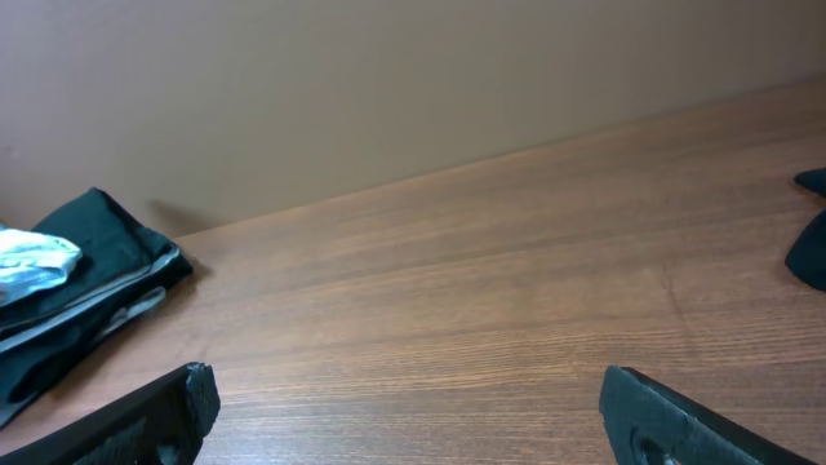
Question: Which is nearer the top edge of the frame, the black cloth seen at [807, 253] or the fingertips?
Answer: the black cloth seen at [807, 253]

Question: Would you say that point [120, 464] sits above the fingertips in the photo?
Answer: no

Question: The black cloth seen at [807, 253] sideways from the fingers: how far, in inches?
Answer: right by 11 in

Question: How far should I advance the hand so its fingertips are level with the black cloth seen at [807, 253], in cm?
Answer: 19 cm

